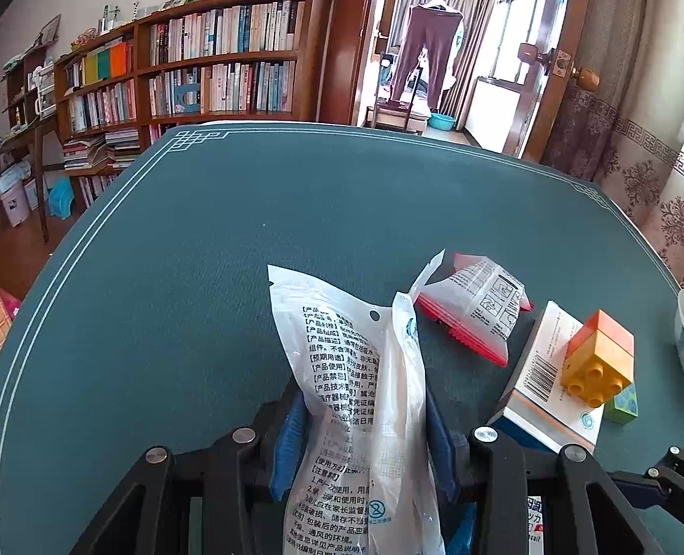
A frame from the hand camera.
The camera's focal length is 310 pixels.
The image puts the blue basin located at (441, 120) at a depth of 130.2 in.
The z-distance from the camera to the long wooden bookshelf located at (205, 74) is 38.3 in.
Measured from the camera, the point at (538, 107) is 17.5 in away.
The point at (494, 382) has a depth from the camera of 5.8 in.
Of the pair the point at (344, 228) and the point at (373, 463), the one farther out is the point at (344, 228).
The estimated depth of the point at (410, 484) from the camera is 3.2 in.
